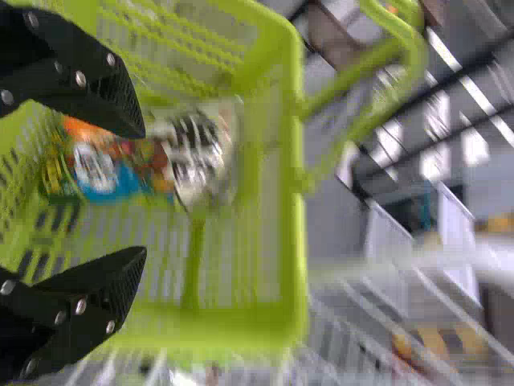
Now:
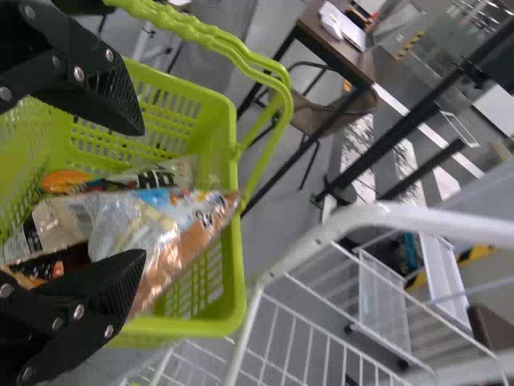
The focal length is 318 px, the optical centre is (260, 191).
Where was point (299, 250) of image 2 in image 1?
[368, 270]
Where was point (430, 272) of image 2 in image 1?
[444, 238]
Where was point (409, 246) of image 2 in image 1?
[424, 205]
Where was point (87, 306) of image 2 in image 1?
on the gripper
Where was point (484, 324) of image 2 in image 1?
[495, 304]
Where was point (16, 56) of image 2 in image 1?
on the gripper
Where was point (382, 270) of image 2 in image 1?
[393, 227]
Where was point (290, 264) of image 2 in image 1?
[351, 279]
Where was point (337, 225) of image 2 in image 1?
[434, 260]
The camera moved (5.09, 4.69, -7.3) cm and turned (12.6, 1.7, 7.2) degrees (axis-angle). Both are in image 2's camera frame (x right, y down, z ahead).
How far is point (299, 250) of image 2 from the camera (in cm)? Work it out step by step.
In image 1: (368, 270)
Lens distortion: small
Corrected for the turn = (368, 270) rotated by (-12.6, -1.7, -7.2) degrees = (380, 333)
Disparity in y = 333 - 250 = 83 px
Pixels from centre = 333 - 191 = 142 px
Depth = (focal length * move down - pixels from centre * move ahead) / disparity = (318 * 4.69 - 142 * (-7.3)) / 83 = (1491.42 - (-1036.6)) / 83 = 2528.02 / 83 = 30.5 cm
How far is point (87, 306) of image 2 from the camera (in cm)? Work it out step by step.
In image 1: it moves with the camera, so can't triangulate
Depth ≈ 11.6 cm
